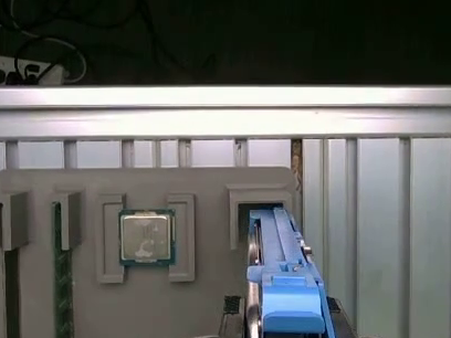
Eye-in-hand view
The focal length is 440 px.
* **grip width for the processor (cm):** 3.5
* **farthest of the disk and the processor:** processor
